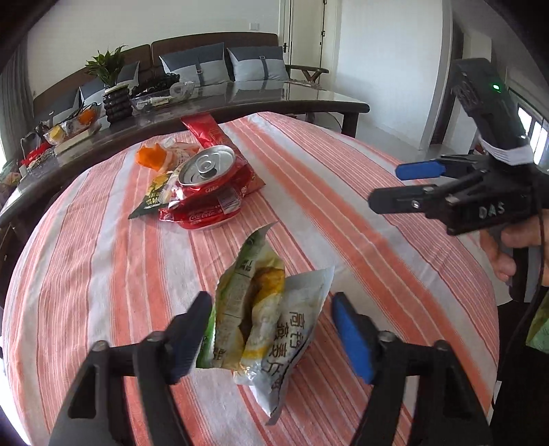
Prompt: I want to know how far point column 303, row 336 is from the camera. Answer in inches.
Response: 3.7

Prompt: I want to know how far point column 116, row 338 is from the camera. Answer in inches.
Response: 4.3

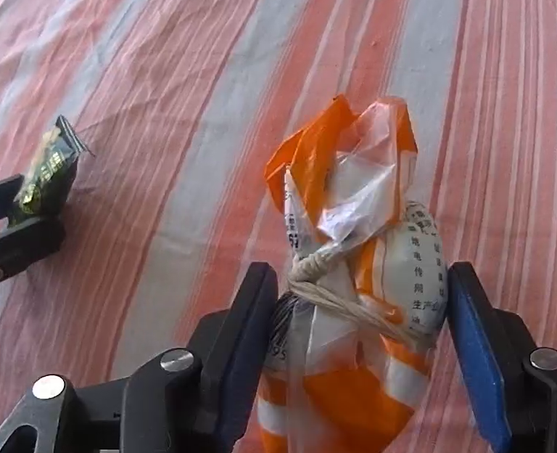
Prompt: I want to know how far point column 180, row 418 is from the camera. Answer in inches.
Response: 2.8

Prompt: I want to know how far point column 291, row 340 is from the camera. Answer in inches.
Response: 4.2

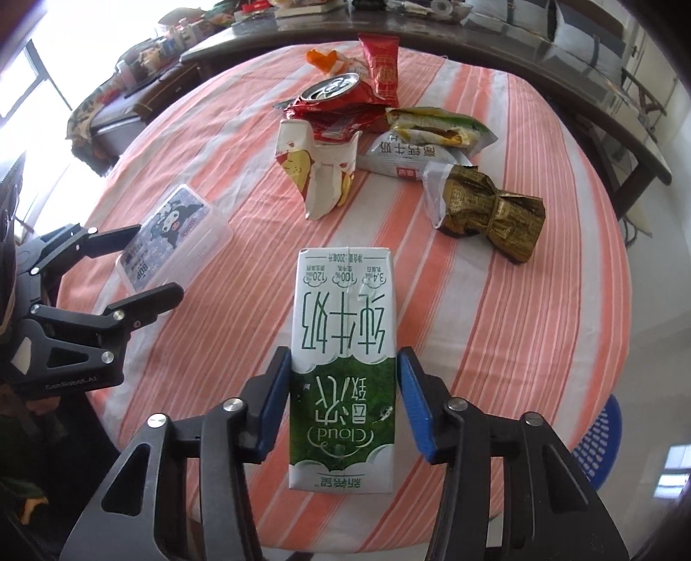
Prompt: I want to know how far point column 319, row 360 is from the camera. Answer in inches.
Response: 4.3

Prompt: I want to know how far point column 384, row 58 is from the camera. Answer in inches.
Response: 7.4

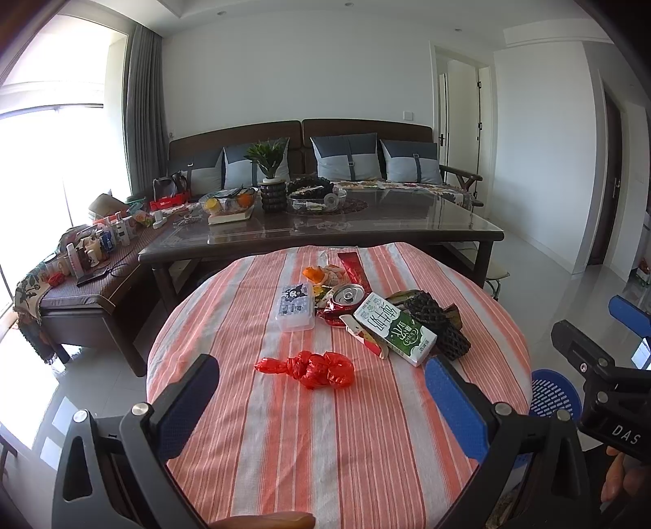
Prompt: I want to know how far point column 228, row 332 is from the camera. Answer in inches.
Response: 15.7

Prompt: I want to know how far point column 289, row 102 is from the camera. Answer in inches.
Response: 72.2

